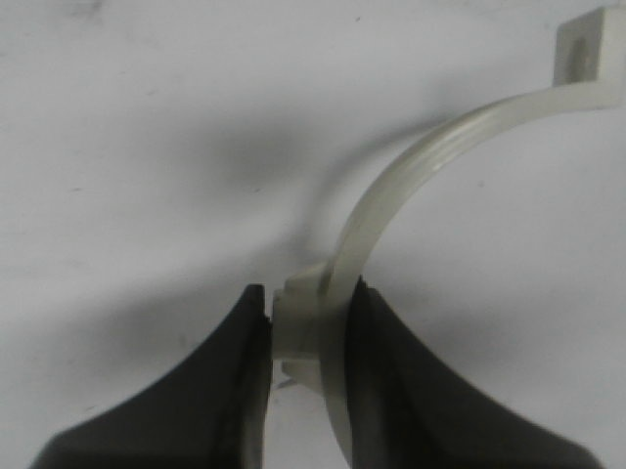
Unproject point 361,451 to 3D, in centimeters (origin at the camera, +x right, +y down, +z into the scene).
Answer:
(1.0, 5.0, 10.1)

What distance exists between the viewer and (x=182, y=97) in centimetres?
16.2

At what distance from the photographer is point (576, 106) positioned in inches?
4.66

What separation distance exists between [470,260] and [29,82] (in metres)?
0.16

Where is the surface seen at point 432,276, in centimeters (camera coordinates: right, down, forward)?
(4.4, 2.4, 17.8)

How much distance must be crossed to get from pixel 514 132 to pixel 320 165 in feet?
0.24

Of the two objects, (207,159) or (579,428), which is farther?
(579,428)

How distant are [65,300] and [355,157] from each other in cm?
10.9

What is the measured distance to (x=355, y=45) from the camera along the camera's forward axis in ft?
0.56

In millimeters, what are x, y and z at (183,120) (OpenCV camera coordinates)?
(-44, -31, 162)

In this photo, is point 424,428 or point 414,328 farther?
point 414,328

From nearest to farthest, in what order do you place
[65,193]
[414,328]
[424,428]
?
[424,428], [65,193], [414,328]

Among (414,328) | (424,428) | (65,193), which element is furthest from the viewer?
(414,328)

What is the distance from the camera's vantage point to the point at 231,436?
66 millimetres

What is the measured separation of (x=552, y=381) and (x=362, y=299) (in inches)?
4.57

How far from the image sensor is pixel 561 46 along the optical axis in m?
0.13

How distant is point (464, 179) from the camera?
0.18 m

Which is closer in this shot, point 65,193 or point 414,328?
point 65,193

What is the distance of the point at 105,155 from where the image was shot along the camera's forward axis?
0.16m

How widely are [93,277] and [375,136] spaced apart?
0.352ft

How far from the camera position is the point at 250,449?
85mm

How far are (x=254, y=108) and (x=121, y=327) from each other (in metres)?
0.09

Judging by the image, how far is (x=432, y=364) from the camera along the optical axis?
0.08 m
